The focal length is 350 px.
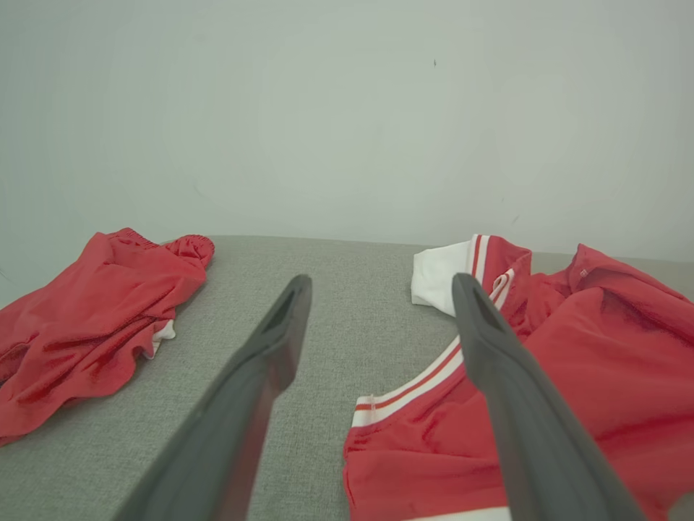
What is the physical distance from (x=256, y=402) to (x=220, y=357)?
22.0 cm

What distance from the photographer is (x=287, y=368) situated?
85 millimetres

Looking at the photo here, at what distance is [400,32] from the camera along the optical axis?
0.523m

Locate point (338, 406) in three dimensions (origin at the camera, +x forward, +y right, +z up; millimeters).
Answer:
(231, -5, -99)

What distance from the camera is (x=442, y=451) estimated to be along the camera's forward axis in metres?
0.187

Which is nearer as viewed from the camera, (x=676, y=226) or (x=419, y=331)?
(x=419, y=331)

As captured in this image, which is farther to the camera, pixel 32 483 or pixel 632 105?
pixel 632 105

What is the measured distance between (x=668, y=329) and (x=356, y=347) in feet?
0.905

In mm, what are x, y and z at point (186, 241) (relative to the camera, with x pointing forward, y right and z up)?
(409, -181, 21)

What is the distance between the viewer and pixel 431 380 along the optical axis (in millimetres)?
233

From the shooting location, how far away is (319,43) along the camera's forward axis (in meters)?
0.538

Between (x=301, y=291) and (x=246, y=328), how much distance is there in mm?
221

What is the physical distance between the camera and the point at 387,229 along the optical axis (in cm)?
64.0

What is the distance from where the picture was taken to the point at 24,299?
35.5cm

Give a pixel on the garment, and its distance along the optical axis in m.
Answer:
(637,390), 0.204 m

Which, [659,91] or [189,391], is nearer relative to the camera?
[189,391]

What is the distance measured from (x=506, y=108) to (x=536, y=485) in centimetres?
61.9

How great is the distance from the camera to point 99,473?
0.196m
